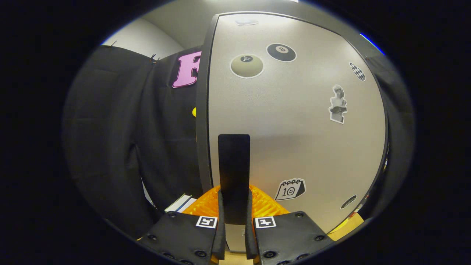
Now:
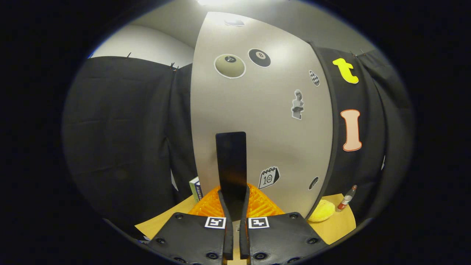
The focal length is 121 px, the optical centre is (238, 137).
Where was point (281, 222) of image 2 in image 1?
on the gripper
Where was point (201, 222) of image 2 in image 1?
on the gripper
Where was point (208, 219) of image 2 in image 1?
on the gripper
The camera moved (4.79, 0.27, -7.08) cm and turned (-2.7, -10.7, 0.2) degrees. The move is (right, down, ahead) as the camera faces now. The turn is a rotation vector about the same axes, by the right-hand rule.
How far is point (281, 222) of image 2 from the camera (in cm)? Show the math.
Match in image 1: it moves with the camera, so can't triangulate
Depth: about 6.1 cm
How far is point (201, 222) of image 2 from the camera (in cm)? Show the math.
Match in image 1: it moves with the camera, so can't triangulate
Depth: about 6.1 cm
